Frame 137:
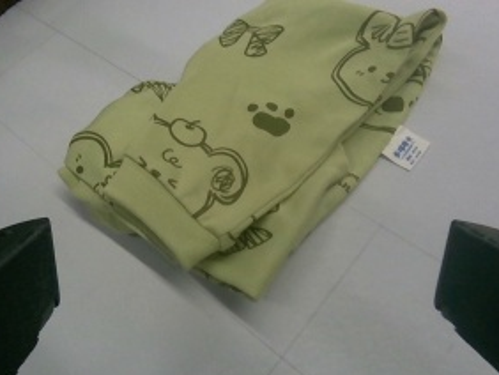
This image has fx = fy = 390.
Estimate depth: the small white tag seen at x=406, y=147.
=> 9.2 in
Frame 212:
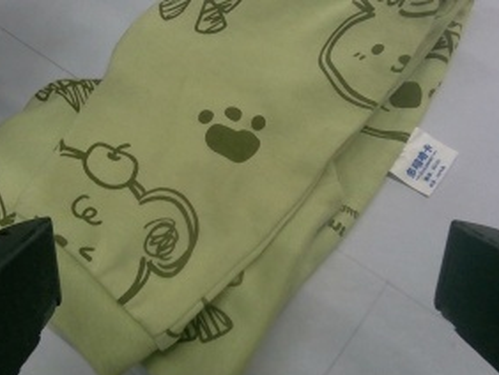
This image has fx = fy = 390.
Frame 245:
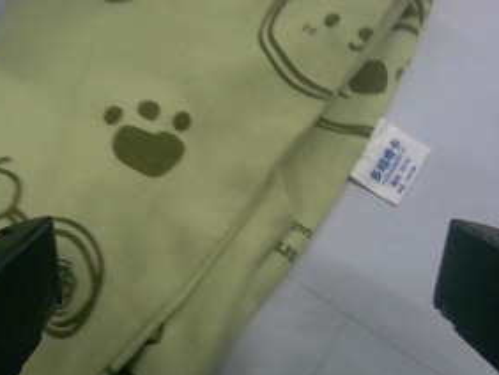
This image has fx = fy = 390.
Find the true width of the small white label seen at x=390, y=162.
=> 0.8 in
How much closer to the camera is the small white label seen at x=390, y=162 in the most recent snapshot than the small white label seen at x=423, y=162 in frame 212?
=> 1.2 in
